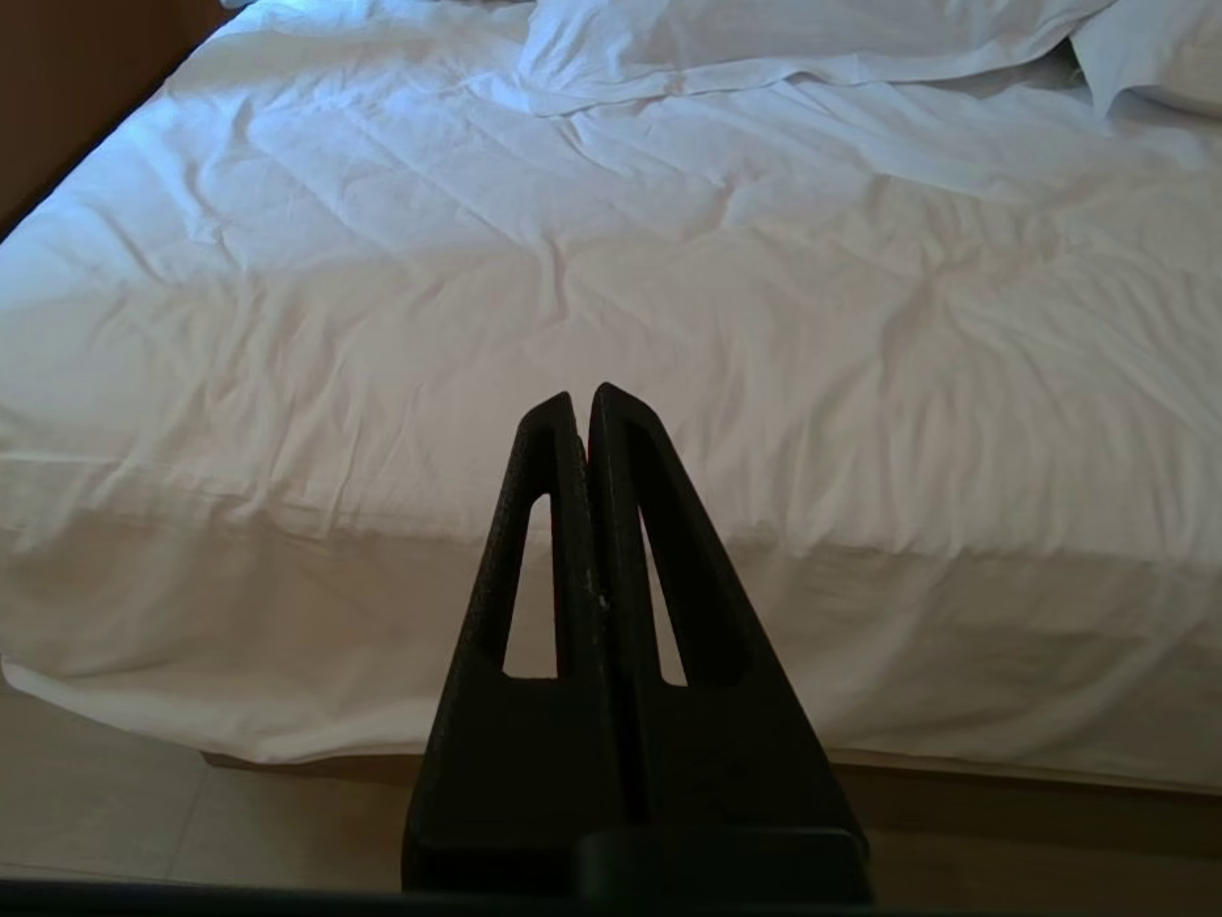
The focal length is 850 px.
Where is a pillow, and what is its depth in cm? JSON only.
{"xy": [638, 34], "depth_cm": 98.7}
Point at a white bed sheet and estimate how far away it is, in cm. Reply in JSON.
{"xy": [963, 303], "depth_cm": 67.2}
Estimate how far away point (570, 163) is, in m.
0.875
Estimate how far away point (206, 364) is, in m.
0.642
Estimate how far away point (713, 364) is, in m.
0.626
